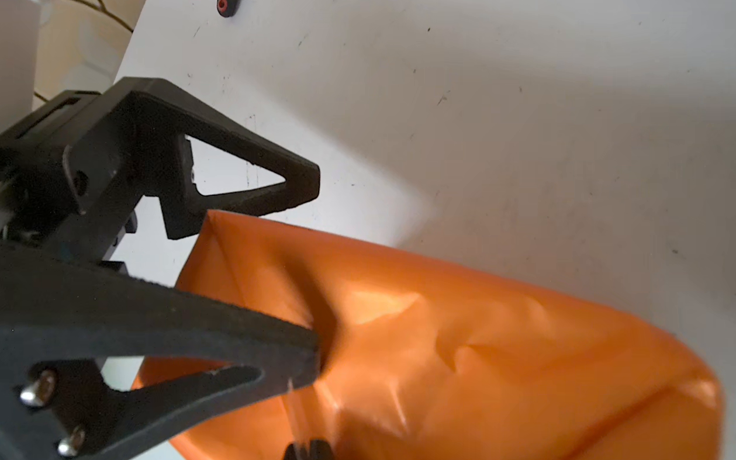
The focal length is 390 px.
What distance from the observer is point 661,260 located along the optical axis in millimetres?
184

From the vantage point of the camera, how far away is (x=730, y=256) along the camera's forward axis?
0.175 m

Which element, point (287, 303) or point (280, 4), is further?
point (280, 4)

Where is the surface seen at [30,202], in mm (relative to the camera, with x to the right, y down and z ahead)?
(-98, -8, 100)

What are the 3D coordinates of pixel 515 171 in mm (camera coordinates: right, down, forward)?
(73, -28, 217)

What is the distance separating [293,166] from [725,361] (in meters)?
0.179

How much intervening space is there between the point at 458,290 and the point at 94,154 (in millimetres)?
115

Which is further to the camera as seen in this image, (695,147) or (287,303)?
(695,147)

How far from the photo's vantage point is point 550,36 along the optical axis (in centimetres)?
22.1

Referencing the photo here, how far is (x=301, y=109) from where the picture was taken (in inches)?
11.81

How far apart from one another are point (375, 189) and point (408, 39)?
0.306 feet

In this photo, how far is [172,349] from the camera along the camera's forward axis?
3.15 inches

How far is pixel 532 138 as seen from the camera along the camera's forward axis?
21.7cm

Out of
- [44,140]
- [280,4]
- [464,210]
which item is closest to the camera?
[44,140]

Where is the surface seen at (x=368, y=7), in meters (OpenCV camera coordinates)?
(-0.002, -0.147, 0.284)

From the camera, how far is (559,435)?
7.9 centimetres

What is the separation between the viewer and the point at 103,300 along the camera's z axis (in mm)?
74

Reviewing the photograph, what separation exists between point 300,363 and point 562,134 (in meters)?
0.175

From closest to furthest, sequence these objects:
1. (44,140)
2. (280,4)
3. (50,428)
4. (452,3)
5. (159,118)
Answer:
(50,428)
(44,140)
(159,118)
(452,3)
(280,4)

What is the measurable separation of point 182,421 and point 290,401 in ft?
0.094

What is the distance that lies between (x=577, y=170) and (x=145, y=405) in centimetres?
20.2

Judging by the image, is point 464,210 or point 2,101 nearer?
point 2,101

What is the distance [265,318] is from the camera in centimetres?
9.2
